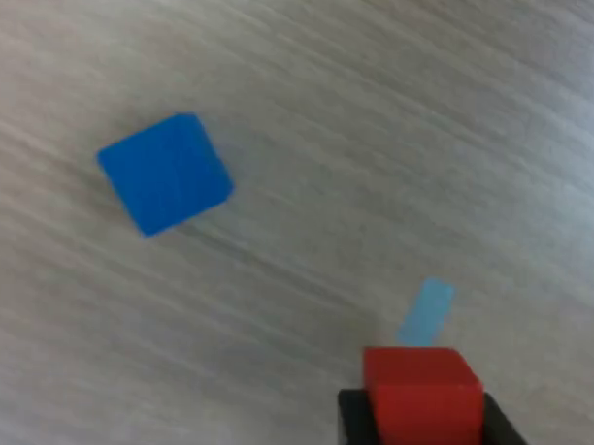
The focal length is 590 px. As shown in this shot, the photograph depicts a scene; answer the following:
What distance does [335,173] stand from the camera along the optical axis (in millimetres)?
179

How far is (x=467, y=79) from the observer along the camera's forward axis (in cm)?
17.4

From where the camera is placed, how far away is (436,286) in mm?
187

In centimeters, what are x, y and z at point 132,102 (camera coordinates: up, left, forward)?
(3.5, 4.8, 17.4)

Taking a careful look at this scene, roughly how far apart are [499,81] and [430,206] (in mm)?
41

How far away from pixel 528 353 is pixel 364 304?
0.055 metres

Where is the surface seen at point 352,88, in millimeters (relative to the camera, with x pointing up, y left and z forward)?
(39, -16, 174)

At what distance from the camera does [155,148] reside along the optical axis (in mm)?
151

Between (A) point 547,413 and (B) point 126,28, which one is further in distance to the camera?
(A) point 547,413

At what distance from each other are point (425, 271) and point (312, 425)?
0.064 meters

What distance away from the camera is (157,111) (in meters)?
0.175

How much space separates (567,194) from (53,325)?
164 mm

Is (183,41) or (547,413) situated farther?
(547,413)

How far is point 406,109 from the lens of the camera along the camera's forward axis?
0.575ft

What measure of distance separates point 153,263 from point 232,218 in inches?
1.12

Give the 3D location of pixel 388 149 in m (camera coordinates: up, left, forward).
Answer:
(0.022, -0.027, 0.178)

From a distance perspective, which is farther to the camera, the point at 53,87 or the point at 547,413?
the point at 547,413

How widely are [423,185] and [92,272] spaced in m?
0.106

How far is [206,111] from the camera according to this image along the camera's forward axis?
6.89 inches

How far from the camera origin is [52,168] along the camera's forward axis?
0.178 metres

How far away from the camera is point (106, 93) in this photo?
17.4cm
